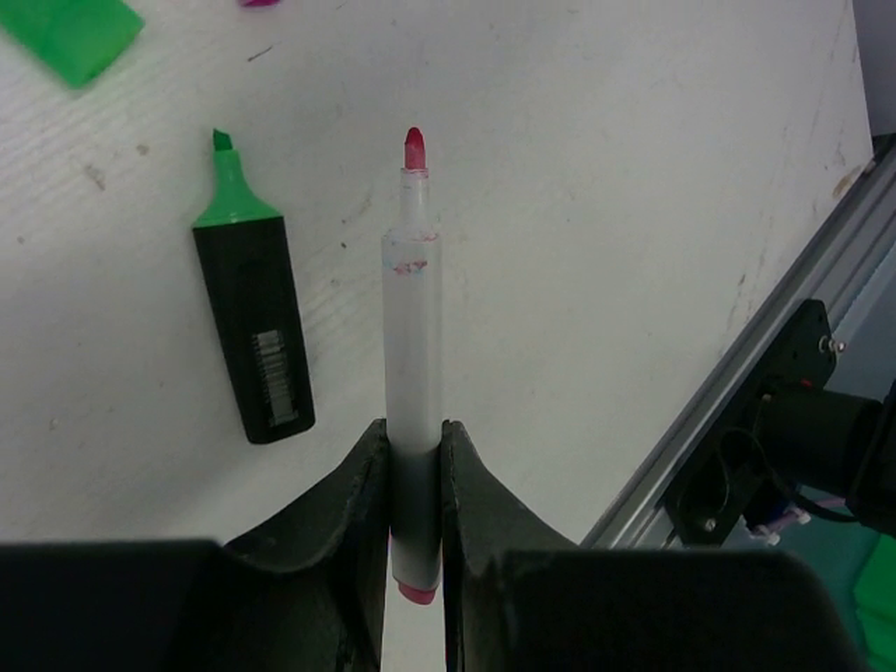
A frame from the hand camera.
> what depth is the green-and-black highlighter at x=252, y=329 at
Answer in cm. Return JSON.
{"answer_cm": 17.3}
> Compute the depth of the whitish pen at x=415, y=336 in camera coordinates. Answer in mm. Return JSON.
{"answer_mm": 109}
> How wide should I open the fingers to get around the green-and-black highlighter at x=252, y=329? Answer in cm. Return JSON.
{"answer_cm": 2.6}
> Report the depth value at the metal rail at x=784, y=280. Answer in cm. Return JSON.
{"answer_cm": 38.7}
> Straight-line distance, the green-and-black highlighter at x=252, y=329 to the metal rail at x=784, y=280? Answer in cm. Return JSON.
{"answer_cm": 37.0}
